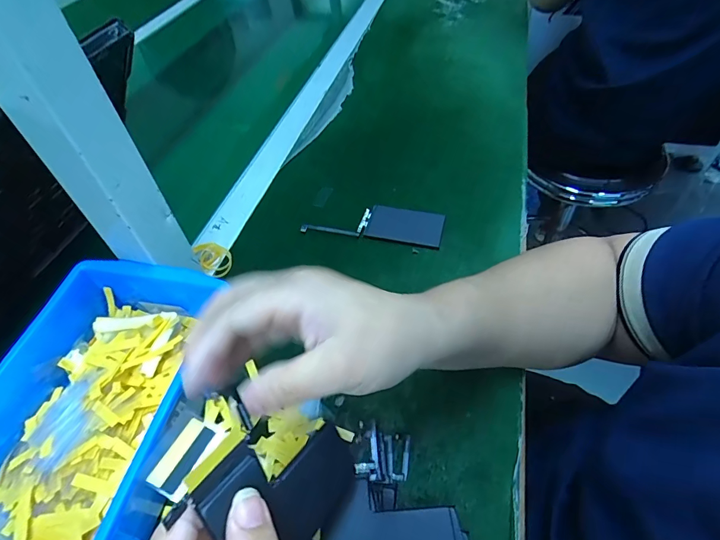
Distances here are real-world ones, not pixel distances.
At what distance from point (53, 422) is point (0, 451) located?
3.8 centimetres

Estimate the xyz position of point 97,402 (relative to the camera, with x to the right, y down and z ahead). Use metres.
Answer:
(-0.191, 0.096, 0.292)

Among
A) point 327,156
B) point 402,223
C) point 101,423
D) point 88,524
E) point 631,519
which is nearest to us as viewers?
point 631,519

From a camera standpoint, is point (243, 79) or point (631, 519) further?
point (243, 79)

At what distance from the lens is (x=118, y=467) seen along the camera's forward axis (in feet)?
0.870

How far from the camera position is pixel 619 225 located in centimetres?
154.7

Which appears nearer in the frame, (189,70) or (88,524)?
(88,524)

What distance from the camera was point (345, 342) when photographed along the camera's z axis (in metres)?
0.182

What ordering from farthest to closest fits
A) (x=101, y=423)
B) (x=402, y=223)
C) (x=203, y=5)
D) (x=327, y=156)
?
(x=203, y=5)
(x=327, y=156)
(x=402, y=223)
(x=101, y=423)

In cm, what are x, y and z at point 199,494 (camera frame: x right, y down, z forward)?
(-6.4, 8.9, 15.9)

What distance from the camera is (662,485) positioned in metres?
0.205

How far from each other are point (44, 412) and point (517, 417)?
35.1cm

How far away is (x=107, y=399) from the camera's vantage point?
293mm

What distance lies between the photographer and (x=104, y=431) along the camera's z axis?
0.277m

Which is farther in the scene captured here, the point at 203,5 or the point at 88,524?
the point at 203,5

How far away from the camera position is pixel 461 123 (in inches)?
21.33

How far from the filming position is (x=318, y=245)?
0.419m

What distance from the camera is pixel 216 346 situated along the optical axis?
0.192m

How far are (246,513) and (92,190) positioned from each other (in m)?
0.228

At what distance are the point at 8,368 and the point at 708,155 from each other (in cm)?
232.8

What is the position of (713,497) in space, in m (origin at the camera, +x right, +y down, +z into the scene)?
(0.164, 0.105, 0.185)

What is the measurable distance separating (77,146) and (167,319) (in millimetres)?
146

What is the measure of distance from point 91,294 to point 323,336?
25.5 centimetres
